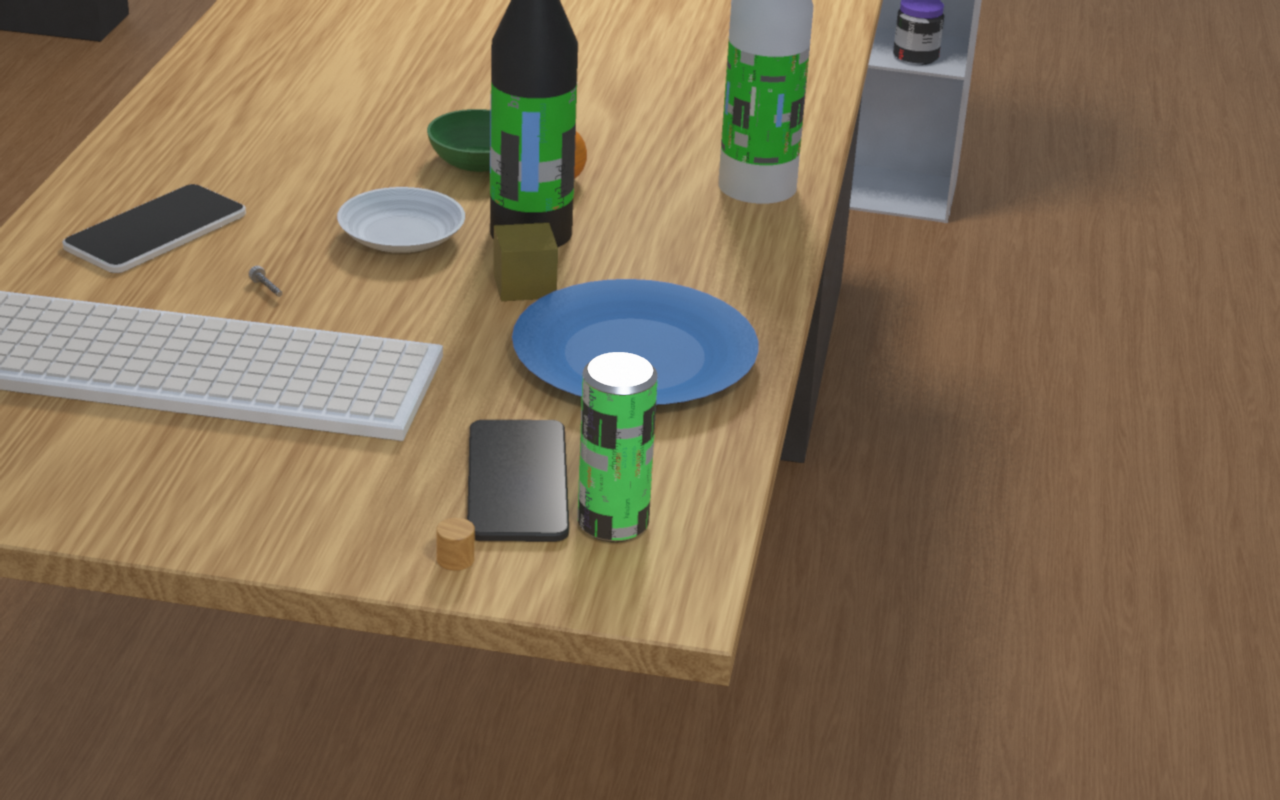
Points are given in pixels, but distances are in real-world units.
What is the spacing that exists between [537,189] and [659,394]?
0.920 ft

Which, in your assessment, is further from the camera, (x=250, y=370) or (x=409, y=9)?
(x=409, y=9)

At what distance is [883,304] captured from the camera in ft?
11.123

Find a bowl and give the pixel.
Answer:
(401, 219)

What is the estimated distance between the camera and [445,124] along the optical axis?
207.9 cm

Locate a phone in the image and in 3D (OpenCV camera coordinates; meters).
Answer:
(518, 481), at (-0.091, 0.061, 1.593)

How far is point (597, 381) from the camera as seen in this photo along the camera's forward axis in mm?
1480

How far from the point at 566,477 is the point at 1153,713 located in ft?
4.000

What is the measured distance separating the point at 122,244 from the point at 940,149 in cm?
214.7

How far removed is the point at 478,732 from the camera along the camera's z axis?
8.141ft

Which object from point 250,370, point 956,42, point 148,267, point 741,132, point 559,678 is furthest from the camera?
point 956,42

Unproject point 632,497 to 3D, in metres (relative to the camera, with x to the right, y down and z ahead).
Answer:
(-0.005, 0.070, 1.525)

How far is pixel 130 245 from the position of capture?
6.158ft

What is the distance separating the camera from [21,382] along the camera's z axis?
1.673 m

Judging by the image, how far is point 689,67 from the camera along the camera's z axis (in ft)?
7.505

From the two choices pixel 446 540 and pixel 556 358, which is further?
pixel 556 358

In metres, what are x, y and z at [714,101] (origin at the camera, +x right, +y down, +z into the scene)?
(0.078, -0.311, 2.215)

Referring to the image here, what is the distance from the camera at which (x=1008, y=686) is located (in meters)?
2.596

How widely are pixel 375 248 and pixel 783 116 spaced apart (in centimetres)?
40.1
